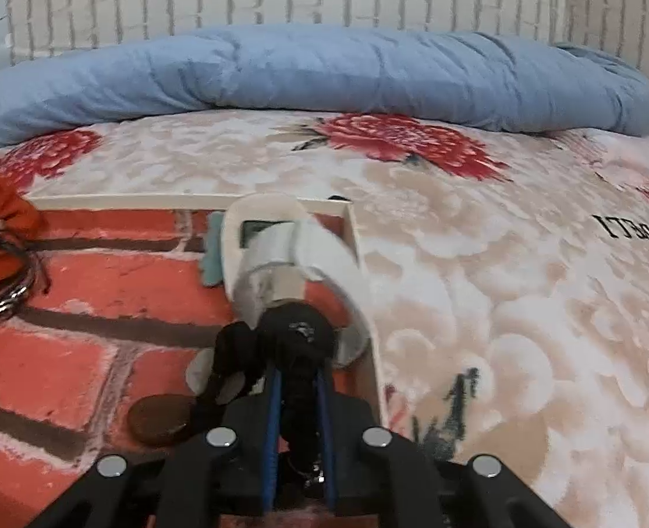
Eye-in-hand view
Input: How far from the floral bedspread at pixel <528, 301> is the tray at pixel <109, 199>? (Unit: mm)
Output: About 319 millimeters.
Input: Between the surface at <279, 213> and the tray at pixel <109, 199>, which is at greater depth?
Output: The tray at pixel <109, 199> lies farther out.
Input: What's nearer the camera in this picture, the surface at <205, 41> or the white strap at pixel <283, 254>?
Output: I'd say the white strap at pixel <283, 254>.
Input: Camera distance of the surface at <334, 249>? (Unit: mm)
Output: The depth is 130 millimeters.
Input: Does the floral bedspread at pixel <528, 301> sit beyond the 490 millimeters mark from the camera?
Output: no
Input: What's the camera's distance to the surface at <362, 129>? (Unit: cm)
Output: Looks like 50.3 centimeters.
